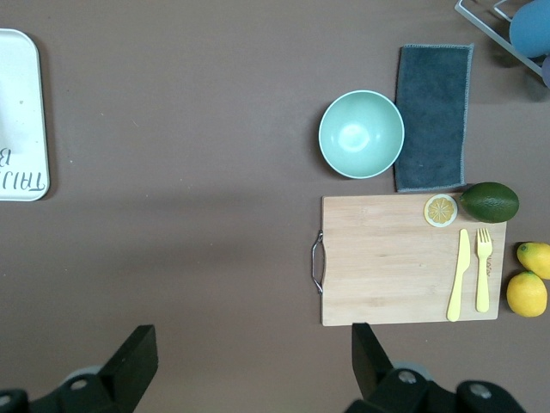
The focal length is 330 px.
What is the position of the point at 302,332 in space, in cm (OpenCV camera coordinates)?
(4.6, 22.9, 61.1)

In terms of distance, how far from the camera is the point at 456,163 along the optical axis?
1.870ft

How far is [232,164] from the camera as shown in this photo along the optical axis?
22.03 inches

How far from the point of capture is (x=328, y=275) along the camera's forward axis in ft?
1.919

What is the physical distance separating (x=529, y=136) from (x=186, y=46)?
0.600 m

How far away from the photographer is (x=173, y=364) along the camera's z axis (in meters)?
0.613

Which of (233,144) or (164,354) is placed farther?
(164,354)

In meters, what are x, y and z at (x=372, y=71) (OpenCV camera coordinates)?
(0.157, -0.223, 0.544)

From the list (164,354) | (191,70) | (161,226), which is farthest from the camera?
(164,354)

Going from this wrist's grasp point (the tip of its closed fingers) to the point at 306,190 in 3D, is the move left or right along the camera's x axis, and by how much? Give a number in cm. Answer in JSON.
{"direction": "right", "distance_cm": 6.1}

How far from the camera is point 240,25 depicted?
52.6cm

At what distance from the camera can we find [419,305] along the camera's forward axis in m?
0.601

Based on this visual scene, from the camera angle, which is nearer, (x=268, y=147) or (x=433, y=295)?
(x=268, y=147)

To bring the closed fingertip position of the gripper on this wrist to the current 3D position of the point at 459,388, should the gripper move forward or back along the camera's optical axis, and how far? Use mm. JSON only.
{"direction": "back", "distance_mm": 66}

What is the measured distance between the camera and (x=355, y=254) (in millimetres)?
580

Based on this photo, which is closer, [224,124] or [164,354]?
[224,124]

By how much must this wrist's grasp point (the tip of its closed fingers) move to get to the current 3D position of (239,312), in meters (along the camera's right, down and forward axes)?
(-0.057, 0.130, 0.438)

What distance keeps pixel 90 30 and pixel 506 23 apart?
0.671 meters

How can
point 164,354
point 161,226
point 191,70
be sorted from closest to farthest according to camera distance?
point 191,70, point 161,226, point 164,354

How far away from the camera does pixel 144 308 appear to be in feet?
1.949

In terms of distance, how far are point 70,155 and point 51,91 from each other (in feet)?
0.341

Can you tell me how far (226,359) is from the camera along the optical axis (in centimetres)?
61.5

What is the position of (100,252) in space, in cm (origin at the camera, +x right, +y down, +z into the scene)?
(-30.6, 7.8, 57.5)

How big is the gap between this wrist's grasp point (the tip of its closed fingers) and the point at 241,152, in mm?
424

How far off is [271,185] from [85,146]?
31.6cm

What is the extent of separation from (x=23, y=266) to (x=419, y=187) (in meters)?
0.701

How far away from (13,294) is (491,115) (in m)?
0.887
